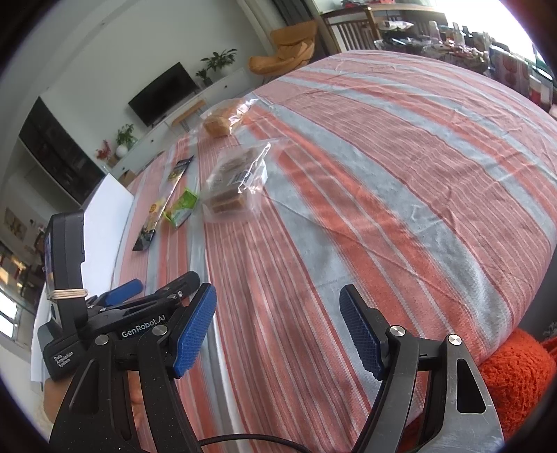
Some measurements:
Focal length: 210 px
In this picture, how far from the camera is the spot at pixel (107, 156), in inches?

89.2

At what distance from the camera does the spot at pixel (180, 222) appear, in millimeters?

270

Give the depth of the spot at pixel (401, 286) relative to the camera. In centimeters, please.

11.9

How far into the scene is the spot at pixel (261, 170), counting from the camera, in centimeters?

24.8

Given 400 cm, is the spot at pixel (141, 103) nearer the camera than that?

yes

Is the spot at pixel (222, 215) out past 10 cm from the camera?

yes

